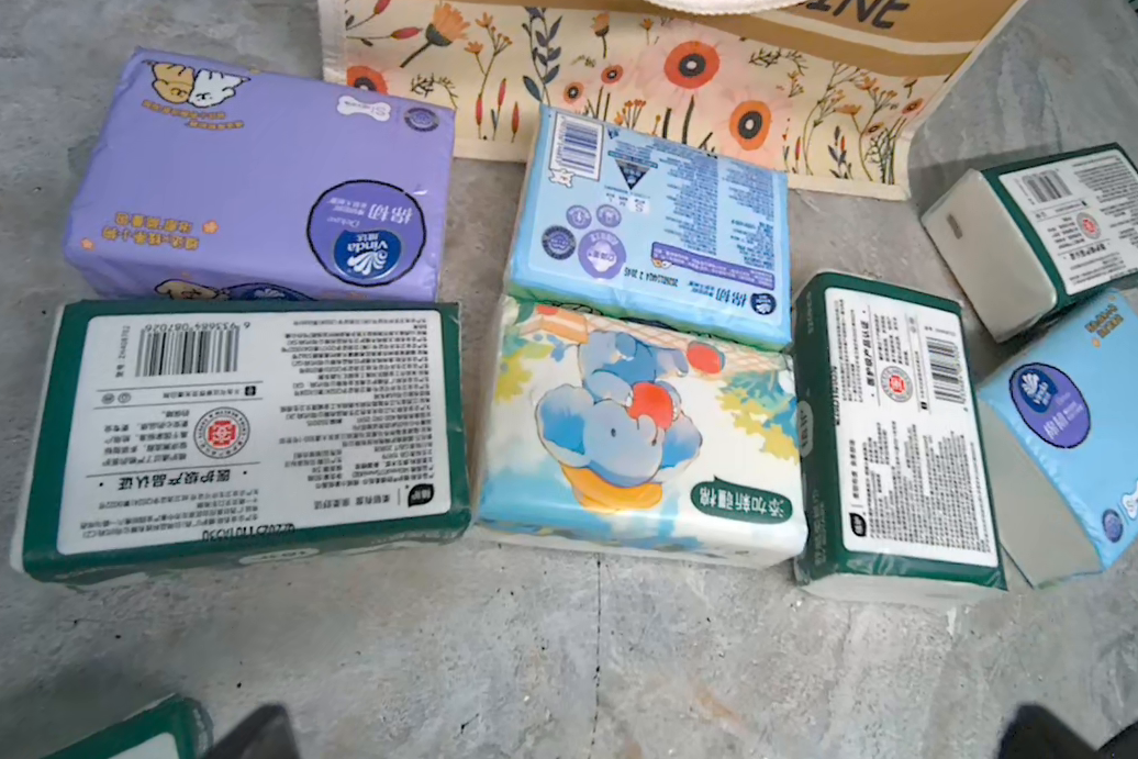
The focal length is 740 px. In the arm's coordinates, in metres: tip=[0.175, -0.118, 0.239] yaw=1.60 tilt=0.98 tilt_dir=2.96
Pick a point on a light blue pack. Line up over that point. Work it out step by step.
Light blue pack: pixel (651, 229)
Where the gripper would land: (472, 720)
Offset right in the image: about 0.057 m
Offset up in the image: about 0.190 m
Image right, in the arm's axes = (cos(yaw), sin(yaw)) = (cos(1.60), sin(1.60)) = (-0.029, 1.000)
Image up, in the arm's axes = (-sin(yaw), cos(yaw)) = (-1.000, -0.029)
Move = offset right * image right + offset up * image up = 0.057 * (-0.029, 1.000) + 0.190 * (-1.000, -0.029) = (-0.192, 0.051) m
Goal = tip + move = (0.175, -0.118) + (-0.192, 0.051) = (-0.017, -0.067) m
Length of the move = sqrt((-0.192)^2 + 0.051^2) = 0.199 m
Lined up to begin with (within 0.02 m)? 0.199 >= 0.02, so no
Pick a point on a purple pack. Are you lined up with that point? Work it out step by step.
Purple pack: pixel (263, 188)
Where the gripper would land: (472, 720)
Offset right in the image: about -0.107 m
Offset up in the image: about 0.178 m
Image right, in the arm's axes = (cos(yaw), sin(yaw)) = (cos(1.60), sin(1.60)) = (-0.029, 1.000)
Image up, in the arm's axes = (-sin(yaw), cos(yaw)) = (-1.000, -0.029)
Move = offset right * image right + offset up * image up = -0.107 * (-0.029, 1.000) + 0.178 * (-1.000, -0.029) = (-0.175, -0.112) m
Goal = tip + move = (0.175, -0.118) + (-0.175, -0.112) = (0.000, -0.230) m
Length of the move = sqrt((-0.175)^2 + (-0.112)^2) = 0.208 m
Lined up (within 0.02 m)? 0.208 >= 0.02, so no
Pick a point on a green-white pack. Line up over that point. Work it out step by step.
Green-white pack: pixel (248, 435)
Where the gripper would land: (472, 720)
Offset right in the image: about -0.092 m
Offset up in the image: about 0.084 m
Image right, in the arm's axes = (cos(yaw), sin(yaw)) = (cos(1.60), sin(1.60)) = (-0.029, 1.000)
Image up, in the arm's axes = (-sin(yaw), cos(yaw)) = (-1.000, -0.029)
Move = offset right * image right + offset up * image up = -0.092 * (-0.029, 1.000) + 0.084 * (-1.000, -0.029) = (-0.081, -0.094) m
Goal = tip + move = (0.175, -0.118) + (-0.081, -0.094) = (0.094, -0.212) m
Length of the move = sqrt((-0.081)^2 + (-0.094)^2) = 0.124 m
Lined up to begin with (within 0.02 m)? 0.124 >= 0.02, so no
